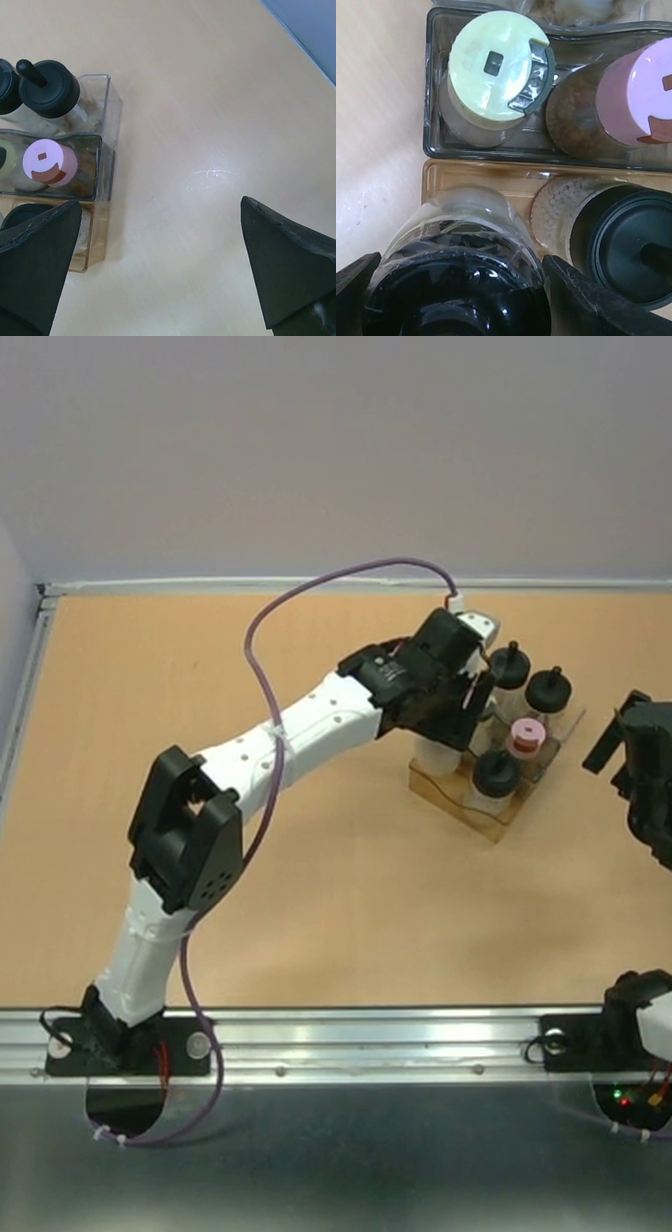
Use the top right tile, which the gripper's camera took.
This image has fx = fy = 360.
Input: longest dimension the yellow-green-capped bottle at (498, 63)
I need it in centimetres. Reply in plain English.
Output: From one end to the other, the yellow-green-capped bottle at (498, 63) is roughly 6.9 cm.
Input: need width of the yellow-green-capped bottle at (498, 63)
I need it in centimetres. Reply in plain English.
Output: The real width of the yellow-green-capped bottle at (498, 63) is roughly 4.5 cm.
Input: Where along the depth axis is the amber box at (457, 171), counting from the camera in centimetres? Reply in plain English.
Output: The amber box at (457, 171) appears at a camera distance of 21.2 cm.
